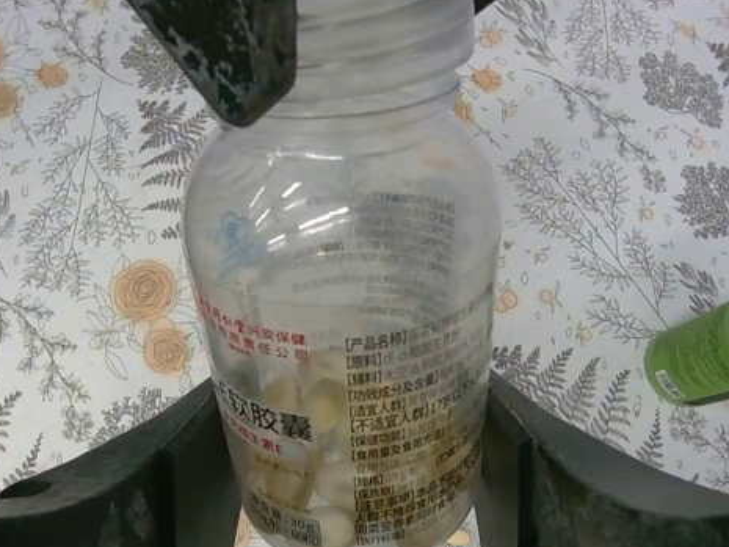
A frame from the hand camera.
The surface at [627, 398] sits 374 millimeters from the camera.
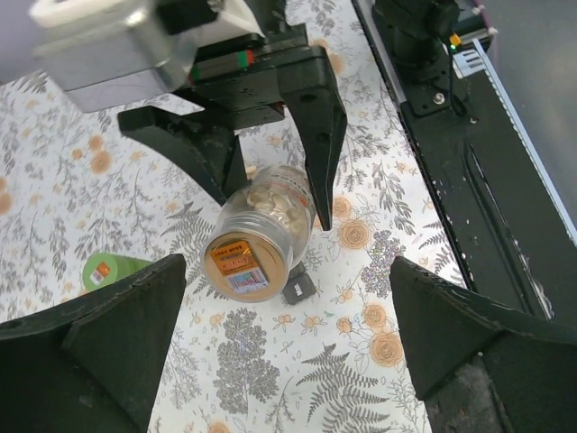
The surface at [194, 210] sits 526 millimeters from the camera.
